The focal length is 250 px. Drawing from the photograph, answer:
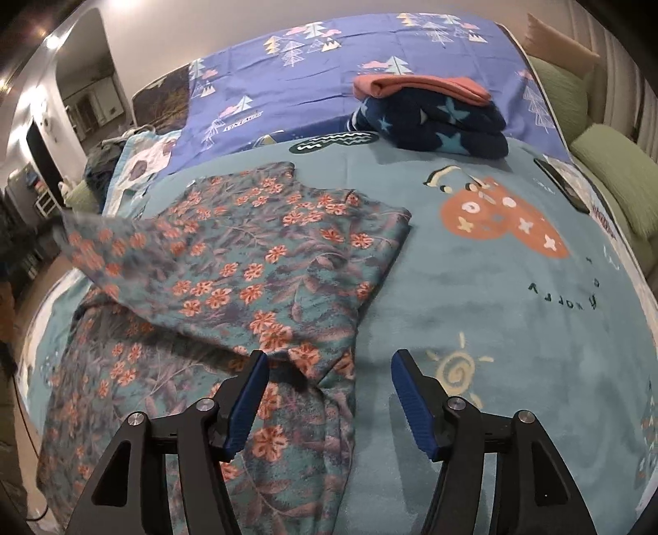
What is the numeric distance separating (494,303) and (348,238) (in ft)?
0.39

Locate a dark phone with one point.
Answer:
[561,185]

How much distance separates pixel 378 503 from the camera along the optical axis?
88mm

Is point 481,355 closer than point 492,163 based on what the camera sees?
Yes

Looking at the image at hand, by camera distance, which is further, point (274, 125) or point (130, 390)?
point (274, 125)

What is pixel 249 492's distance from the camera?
0.303 feet

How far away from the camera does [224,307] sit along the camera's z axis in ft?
0.55

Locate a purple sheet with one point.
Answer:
(329, 70)

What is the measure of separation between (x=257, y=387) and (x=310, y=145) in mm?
390

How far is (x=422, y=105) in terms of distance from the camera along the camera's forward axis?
0.26 m

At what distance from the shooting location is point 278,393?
5.09 inches

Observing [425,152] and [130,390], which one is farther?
[425,152]

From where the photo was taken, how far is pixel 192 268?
0.692ft

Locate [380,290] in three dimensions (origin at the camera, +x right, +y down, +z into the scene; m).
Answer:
(0.033, 0.001, 0.169)

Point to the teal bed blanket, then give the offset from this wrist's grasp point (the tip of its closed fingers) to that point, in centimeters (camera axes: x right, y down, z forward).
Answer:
[494,309], offset (10.7, -2.4, 1.5)

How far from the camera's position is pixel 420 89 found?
0.793 ft

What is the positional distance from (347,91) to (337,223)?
0.66 metres

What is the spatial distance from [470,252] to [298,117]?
0.65 meters

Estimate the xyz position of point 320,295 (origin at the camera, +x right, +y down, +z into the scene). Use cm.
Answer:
(-0.7, 0.3, 15.7)

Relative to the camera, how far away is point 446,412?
69mm
